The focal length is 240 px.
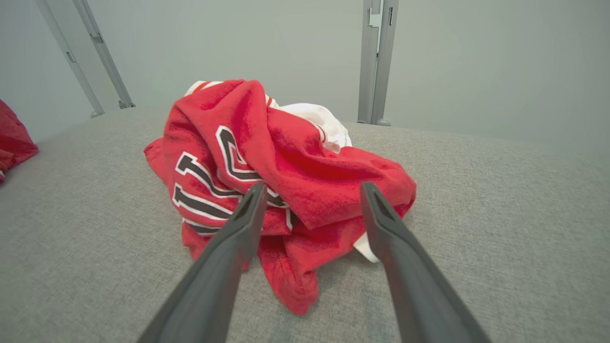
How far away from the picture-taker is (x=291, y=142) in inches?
5.33

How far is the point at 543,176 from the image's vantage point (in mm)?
222

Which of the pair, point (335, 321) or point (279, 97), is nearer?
point (335, 321)

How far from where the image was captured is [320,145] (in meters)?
0.138

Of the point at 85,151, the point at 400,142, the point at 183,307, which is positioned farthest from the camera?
the point at 85,151

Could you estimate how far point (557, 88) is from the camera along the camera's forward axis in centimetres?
46.7

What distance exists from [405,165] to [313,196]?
15.7cm

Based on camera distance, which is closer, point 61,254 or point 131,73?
point 61,254

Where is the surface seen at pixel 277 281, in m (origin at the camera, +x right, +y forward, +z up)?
(-0.017, 0.143, -0.067)

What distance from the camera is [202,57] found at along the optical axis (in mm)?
739

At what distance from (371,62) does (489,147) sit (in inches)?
15.21

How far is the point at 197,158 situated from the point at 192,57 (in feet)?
2.517

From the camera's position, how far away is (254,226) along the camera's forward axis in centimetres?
8.8

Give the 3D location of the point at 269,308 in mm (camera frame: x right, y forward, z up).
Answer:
(-21, 138, -81)

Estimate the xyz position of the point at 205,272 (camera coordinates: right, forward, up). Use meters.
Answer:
(-0.027, 0.064, -0.028)

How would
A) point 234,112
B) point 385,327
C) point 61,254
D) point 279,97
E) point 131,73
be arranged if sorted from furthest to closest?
point 131,73, point 279,97, point 61,254, point 234,112, point 385,327

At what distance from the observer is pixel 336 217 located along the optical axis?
5.17 inches

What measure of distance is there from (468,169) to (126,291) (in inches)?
12.12

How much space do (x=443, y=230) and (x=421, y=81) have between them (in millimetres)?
502

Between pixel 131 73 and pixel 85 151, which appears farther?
pixel 131 73

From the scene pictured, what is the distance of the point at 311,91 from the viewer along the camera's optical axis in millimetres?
671

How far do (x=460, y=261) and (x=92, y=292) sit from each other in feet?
0.820

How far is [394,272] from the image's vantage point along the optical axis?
71 millimetres
